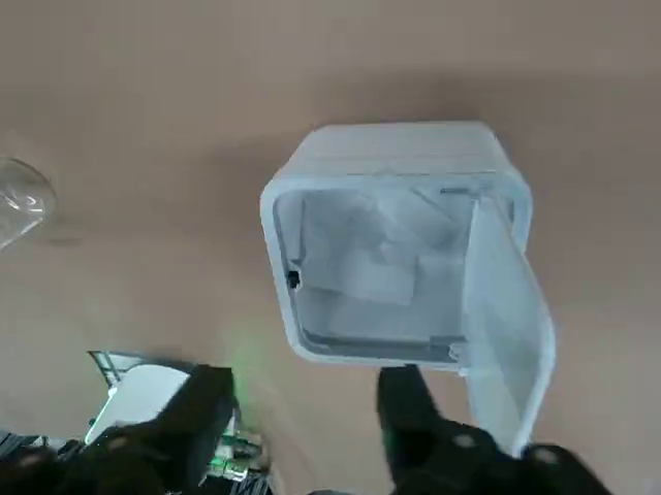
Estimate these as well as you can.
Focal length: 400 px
the spot at (153, 336) range from camera (cm): 51.4
measured depth of the open bin at (398, 263) (cm): 31.1
nearest pick (the tissue at (362, 257), the spot at (308, 430)): tissue at (362, 257)
direct distance the open bin at (398, 263)–the tissue at (362, 257) (cm): 2.9
farther from lens, the spot at (163, 40) or the spot at (583, 281): spot at (583, 281)
the spot at (614, 338) distance to camera (cm): 39.6
the spot at (327, 223) z-depth (cm): 30.8
